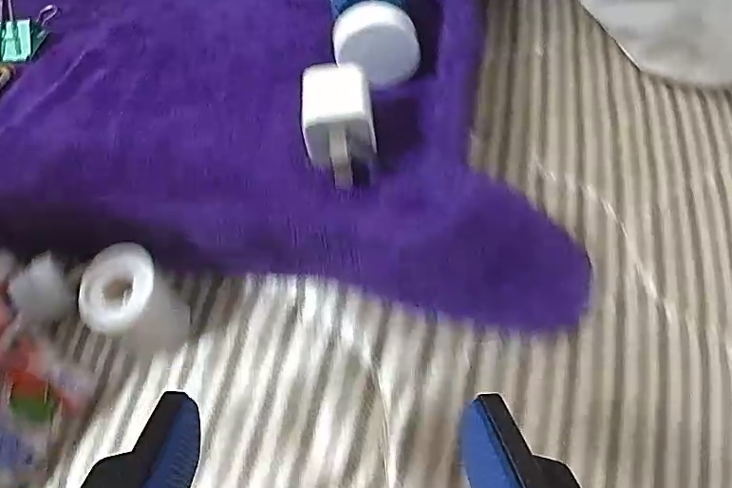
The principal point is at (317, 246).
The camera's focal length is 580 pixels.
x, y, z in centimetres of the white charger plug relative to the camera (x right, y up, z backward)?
(0.3, 5.8, -21.1)

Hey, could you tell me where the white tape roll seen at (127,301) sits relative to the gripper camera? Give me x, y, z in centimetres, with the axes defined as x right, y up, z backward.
(-6.6, -1.5, -18.0)

